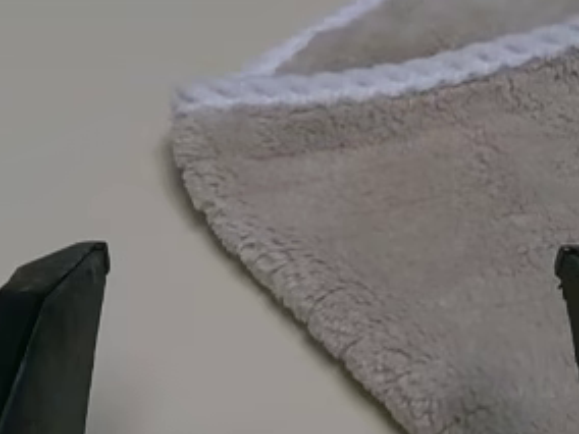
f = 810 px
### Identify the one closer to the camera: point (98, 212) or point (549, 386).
Point (549, 386)

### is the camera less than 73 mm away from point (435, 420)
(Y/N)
N

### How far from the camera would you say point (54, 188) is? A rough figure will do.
Around 239 mm

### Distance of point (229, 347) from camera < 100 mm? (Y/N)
N

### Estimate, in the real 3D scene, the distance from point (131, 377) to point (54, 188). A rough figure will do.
Around 75 mm

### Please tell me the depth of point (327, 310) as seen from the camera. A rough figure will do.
Around 202 mm

